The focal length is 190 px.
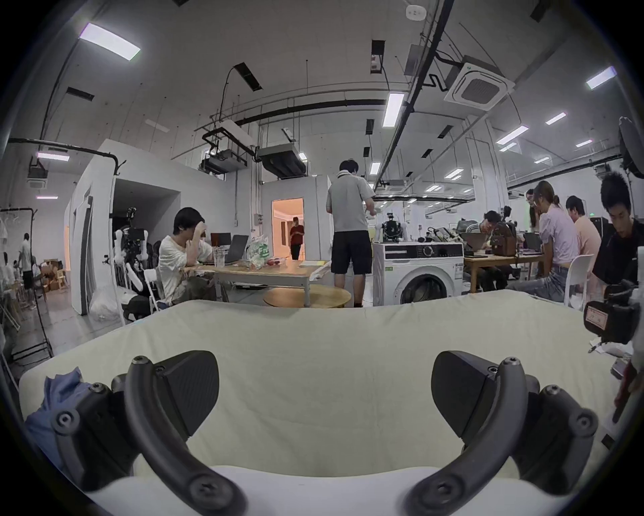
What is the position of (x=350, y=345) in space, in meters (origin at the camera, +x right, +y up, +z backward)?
(0.082, -0.259, -0.529)

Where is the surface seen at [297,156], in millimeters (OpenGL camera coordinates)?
(-717, 2978, -5036)

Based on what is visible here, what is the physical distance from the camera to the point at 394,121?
3.22 meters

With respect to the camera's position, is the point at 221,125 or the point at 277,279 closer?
the point at 277,279

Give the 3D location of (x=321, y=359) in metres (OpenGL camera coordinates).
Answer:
(-0.002, -0.266, -0.459)

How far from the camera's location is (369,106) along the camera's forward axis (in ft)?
15.66

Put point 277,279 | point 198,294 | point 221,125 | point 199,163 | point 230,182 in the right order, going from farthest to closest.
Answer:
1. point 230,182
2. point 199,163
3. point 221,125
4. point 198,294
5. point 277,279

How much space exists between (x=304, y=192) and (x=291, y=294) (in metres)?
5.13

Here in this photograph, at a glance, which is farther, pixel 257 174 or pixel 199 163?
pixel 257 174

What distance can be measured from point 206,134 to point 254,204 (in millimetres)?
2797

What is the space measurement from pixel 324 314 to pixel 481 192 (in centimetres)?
706.4

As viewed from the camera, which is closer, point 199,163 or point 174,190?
point 174,190

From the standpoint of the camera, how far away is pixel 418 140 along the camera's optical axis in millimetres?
6278

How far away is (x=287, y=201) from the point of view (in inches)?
248.54

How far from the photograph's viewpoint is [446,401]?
0.213 ft

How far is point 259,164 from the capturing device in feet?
19.49

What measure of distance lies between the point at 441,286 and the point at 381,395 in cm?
108.3

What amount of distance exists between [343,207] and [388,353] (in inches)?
63.42

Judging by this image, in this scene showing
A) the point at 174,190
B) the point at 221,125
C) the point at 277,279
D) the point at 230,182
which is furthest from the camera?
the point at 230,182

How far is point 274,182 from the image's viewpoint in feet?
20.19

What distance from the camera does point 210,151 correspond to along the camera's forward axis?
4.32 metres

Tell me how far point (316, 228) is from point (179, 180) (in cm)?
429.9

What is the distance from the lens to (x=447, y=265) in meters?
1.10
